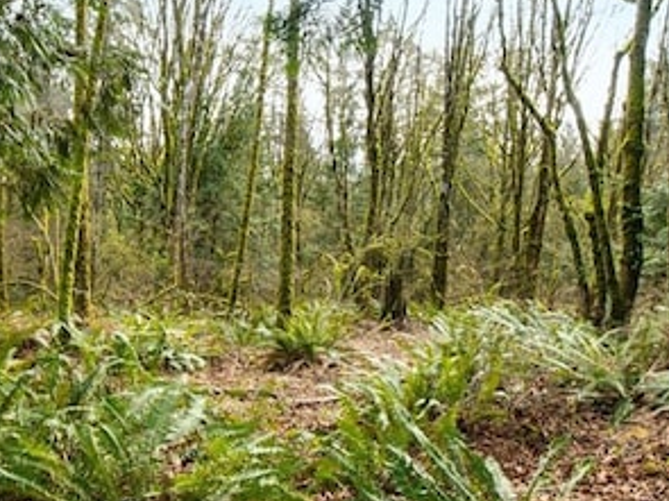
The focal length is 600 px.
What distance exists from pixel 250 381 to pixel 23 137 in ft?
8.50

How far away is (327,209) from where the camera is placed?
570 inches

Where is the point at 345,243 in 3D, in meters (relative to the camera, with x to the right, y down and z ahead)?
(0.19, -0.11, 9.94)

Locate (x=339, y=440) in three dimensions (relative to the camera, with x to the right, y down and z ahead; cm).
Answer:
(2, 90, 285)

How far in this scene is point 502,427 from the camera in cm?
344

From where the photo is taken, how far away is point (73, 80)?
3.54m

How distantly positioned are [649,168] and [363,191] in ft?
19.7

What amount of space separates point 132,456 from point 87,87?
2268 millimetres

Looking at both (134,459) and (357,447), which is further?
(357,447)

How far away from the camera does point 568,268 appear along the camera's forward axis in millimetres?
12826

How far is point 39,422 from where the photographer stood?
8.48 feet

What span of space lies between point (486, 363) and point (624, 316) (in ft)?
9.15

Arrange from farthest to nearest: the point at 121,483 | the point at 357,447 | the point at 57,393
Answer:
the point at 57,393, the point at 357,447, the point at 121,483

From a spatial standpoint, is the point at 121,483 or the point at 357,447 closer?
the point at 121,483

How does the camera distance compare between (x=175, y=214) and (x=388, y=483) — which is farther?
(x=175, y=214)

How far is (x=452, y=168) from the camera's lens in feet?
27.3

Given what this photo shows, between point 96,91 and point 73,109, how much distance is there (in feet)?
2.19

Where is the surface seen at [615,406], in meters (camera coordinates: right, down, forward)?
(1.76, 0.98, 3.74)

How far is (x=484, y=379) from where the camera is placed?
3.56 meters

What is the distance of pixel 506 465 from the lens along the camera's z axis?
9.86 ft

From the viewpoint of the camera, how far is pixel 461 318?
537 centimetres

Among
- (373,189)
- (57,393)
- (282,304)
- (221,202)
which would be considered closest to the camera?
(57,393)

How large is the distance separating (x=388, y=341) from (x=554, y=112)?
4478mm
